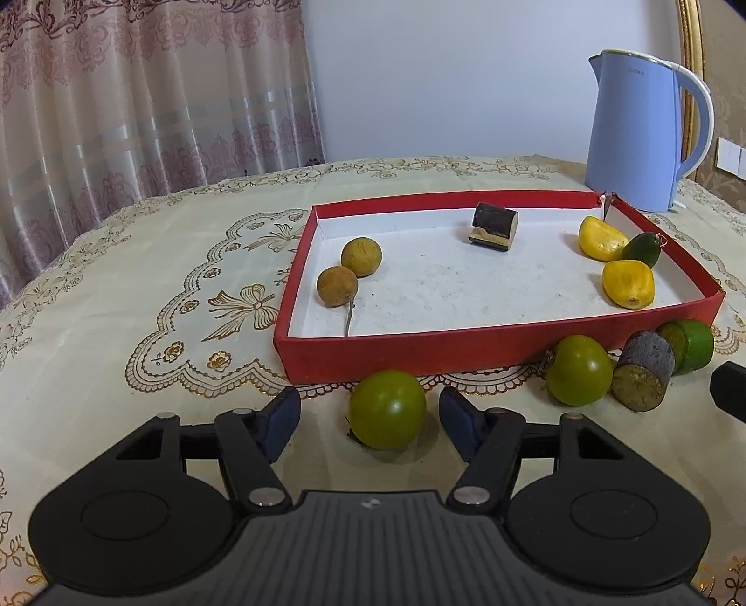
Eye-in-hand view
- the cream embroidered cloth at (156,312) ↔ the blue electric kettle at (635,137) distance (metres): 0.596
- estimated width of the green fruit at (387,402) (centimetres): 3.2
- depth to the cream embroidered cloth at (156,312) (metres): 0.256
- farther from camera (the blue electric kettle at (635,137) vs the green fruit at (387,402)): blue electric kettle
